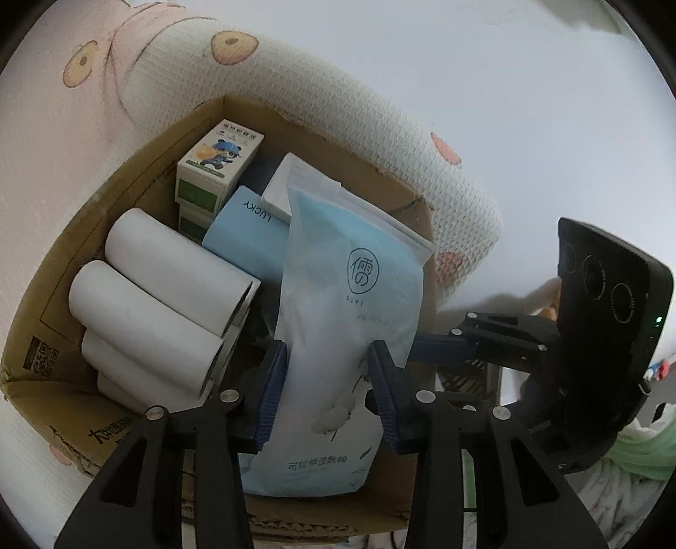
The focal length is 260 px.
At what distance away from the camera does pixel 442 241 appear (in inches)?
11.75

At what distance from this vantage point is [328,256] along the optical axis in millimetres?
112

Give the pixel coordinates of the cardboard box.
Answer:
[50,262]

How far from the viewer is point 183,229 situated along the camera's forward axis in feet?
0.740

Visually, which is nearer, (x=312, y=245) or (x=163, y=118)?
(x=312, y=245)

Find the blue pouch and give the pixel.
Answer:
(350, 295)

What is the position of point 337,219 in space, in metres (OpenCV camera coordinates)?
(0.000, -0.027, 0.110)

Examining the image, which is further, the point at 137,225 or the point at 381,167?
the point at 381,167

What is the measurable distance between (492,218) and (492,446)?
0.286m

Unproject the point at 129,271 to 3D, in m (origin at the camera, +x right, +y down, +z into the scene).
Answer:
(-0.113, -0.006, 0.108)

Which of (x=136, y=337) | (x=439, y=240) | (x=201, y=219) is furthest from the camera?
(x=439, y=240)

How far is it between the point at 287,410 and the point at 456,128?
38.1 centimetres

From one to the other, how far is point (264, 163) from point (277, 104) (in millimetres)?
64

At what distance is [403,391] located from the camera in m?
0.082

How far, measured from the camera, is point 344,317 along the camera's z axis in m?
0.116

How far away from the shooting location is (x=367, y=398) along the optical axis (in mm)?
126

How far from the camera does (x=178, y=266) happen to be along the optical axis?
12.2 cm

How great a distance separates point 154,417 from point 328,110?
266 millimetres

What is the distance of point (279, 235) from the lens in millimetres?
193
